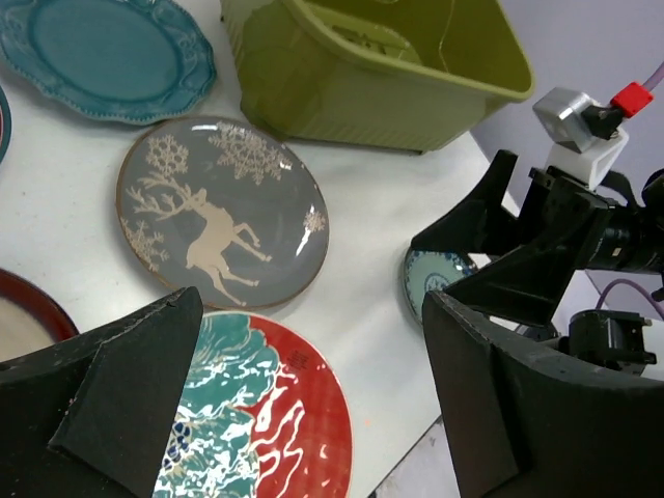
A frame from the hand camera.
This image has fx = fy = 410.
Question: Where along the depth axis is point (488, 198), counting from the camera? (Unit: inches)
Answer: About 15 in.

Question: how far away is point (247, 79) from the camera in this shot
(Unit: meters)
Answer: Looks like 0.45 m.

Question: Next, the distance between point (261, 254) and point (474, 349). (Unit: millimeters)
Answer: I'd say 328 mm.

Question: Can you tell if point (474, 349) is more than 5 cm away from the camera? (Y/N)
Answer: Y

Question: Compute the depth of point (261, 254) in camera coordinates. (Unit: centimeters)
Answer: That's 41 cm.

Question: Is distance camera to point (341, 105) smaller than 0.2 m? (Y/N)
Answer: N

